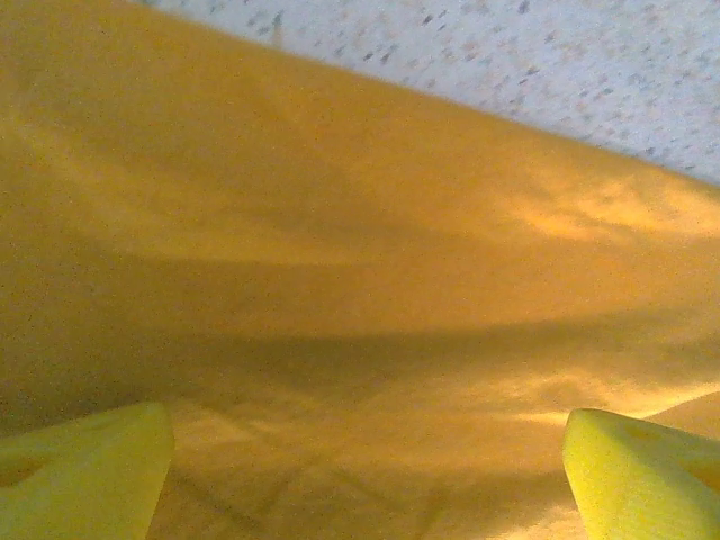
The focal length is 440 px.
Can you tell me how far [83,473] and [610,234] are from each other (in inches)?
6.84

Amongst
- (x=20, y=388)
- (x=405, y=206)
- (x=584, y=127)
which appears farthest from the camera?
(x=584, y=127)

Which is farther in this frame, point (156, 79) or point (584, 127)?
point (584, 127)

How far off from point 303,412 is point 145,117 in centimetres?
8.8

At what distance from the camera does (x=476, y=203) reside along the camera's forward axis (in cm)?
14.1

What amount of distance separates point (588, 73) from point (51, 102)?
0.16 metres

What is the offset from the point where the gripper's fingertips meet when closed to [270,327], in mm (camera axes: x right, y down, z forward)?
(-26, -18, 28)

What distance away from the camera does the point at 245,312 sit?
11.8 centimetres

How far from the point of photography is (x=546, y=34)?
0.14 metres

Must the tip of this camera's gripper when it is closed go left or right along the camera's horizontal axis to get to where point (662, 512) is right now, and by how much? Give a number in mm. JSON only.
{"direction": "right", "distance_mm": 43}

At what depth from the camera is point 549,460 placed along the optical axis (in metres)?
0.16

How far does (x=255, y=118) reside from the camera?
0.370 ft

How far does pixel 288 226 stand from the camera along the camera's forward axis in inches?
4.71

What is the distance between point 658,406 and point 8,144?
0.777ft

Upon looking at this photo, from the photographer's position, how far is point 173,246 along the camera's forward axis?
0.360 feet

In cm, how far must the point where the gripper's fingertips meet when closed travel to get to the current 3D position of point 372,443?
4.8

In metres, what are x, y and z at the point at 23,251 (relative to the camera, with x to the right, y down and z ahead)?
(-0.077, -0.004, 0.098)

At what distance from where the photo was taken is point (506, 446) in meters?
0.16

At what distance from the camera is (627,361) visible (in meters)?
0.17

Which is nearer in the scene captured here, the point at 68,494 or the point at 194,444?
the point at 68,494

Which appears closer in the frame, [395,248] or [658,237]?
[395,248]

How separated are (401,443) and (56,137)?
0.13 metres

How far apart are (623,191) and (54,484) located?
7.32 inches

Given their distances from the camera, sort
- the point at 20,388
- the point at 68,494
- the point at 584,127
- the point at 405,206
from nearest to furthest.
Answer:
the point at 68,494 → the point at 20,388 → the point at 405,206 → the point at 584,127

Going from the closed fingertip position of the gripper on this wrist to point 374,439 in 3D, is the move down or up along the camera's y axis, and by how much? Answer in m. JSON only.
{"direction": "down", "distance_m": 0.019}

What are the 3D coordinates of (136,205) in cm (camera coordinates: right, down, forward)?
(-5.4, -1.6, 10.6)

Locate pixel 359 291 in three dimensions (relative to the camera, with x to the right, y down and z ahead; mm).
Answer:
(0, 7, 129)
